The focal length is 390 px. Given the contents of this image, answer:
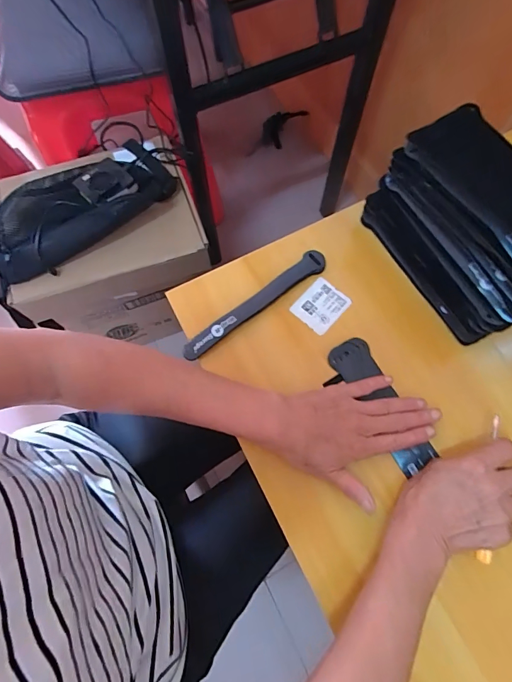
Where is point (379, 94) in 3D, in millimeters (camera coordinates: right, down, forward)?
(290, -582, 854)

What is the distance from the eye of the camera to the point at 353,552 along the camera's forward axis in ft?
1.221

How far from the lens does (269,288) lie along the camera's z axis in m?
0.450

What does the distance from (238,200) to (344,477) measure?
1.047 meters

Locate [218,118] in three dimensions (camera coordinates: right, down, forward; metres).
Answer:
(-0.113, -0.667, 1.091)

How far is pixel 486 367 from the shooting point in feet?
1.515

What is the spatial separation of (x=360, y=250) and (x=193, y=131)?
550 millimetres

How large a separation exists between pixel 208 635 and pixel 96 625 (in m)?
0.217

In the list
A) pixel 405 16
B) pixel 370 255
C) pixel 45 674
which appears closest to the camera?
pixel 45 674

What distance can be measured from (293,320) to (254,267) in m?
0.087

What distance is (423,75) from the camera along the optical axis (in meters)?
0.790

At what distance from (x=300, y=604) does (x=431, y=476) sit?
60.4 cm

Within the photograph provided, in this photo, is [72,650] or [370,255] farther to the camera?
[370,255]

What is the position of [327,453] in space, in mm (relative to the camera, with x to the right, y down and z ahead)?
(66, 103, 368)

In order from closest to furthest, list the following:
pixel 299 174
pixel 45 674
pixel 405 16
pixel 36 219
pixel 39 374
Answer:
pixel 45 674 → pixel 39 374 → pixel 36 219 → pixel 405 16 → pixel 299 174

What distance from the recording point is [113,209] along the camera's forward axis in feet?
1.930

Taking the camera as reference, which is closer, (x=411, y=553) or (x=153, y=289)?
(x=411, y=553)

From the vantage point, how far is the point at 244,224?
1.261 m

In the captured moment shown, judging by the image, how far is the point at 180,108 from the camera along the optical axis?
0.738m

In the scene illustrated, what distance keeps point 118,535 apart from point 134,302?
1.578ft

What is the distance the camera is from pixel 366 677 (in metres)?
0.284

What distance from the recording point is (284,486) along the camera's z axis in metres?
0.398

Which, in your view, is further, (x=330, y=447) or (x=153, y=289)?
(x=153, y=289)
